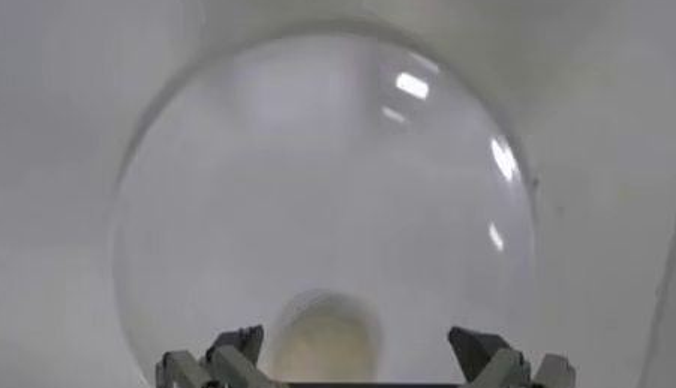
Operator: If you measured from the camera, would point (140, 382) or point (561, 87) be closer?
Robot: Point (140, 382).
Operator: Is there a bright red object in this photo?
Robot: No, there isn't
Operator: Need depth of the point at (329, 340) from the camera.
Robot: 37.4 centimeters.
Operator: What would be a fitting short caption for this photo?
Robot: Gripper above a shiny round white object
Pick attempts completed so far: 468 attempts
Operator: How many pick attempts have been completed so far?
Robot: So far, 468 attempts have been completed.
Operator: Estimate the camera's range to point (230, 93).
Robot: 35.6 centimeters.
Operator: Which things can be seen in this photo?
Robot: A large, glossy, round whitish object, a blurry beige blob, dark gripper jaws and a pale surface are in view.
